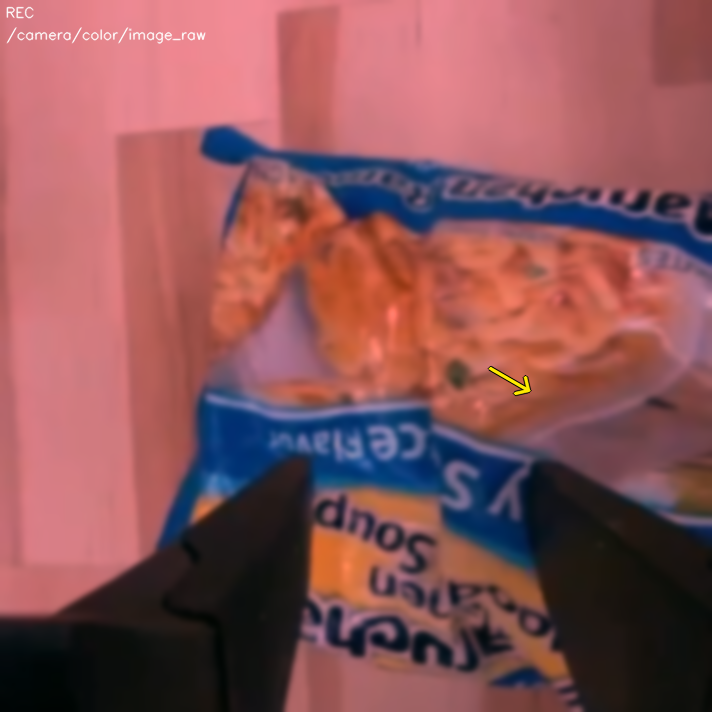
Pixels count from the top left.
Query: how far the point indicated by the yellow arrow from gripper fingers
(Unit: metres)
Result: About 0.023 m straight-line.
